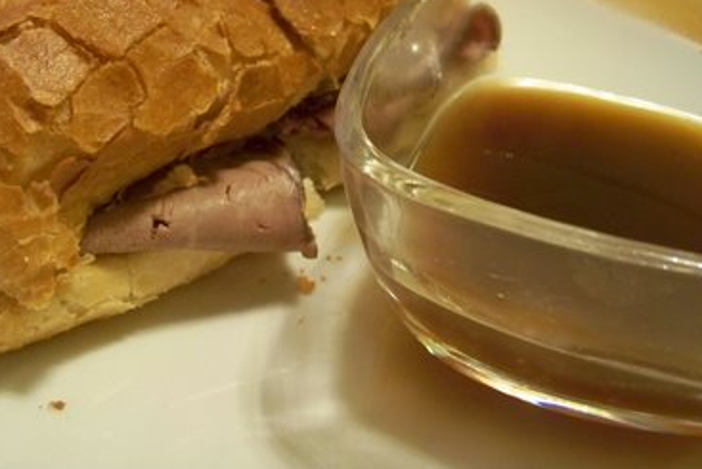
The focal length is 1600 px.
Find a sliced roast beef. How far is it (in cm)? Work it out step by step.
Location: (211, 209)
Opposite edges: (87, 228), (303, 196)
Span in the image = √((303 - 87)² + (228 - 196)²) = 218 px
Physical span ≈ 5.2 cm
Distance = focal length × physical span / span in the image = 1600 × 5.2 / 218 = 38.2 cm
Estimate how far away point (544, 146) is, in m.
0.40
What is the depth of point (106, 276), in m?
0.37
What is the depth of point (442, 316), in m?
0.35
